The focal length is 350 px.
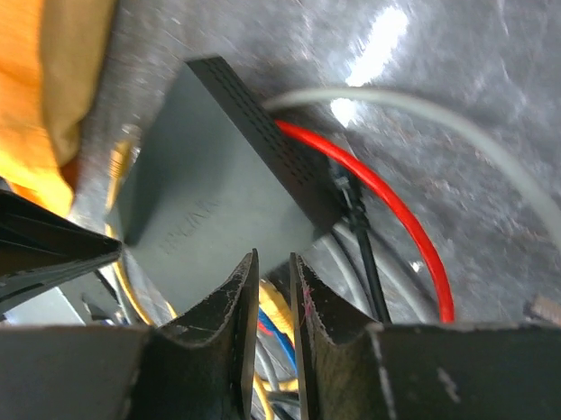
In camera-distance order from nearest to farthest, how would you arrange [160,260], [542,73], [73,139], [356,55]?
[542,73] → [356,55] → [160,260] → [73,139]

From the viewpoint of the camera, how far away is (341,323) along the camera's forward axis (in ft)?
0.25

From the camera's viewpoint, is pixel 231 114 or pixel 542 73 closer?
pixel 542 73

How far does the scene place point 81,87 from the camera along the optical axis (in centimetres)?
25.7

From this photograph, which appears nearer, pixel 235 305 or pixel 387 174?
pixel 235 305

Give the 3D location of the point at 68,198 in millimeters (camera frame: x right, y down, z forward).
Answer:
(-224, -12, 369)

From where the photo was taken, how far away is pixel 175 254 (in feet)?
0.74

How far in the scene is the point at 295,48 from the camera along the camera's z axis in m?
0.17

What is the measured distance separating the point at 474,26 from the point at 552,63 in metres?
0.03

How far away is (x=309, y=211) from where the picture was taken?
0.16m

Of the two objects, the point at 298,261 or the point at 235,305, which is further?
the point at 298,261

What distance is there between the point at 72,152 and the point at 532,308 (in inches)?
14.14

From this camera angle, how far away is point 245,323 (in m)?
0.08

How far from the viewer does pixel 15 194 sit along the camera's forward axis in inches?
8.60

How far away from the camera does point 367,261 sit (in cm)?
16.6

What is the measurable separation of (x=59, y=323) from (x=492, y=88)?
64.4 cm

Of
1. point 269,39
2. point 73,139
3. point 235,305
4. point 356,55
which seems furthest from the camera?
point 73,139

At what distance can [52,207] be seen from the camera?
1.296ft

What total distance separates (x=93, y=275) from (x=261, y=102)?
0.33 meters

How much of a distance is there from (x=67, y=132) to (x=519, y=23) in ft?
1.00

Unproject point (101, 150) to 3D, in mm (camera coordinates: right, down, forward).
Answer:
(-159, -53, 312)

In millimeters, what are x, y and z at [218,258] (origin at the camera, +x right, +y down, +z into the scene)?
(-35, 28, 202)

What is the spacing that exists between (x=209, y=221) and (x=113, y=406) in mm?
165
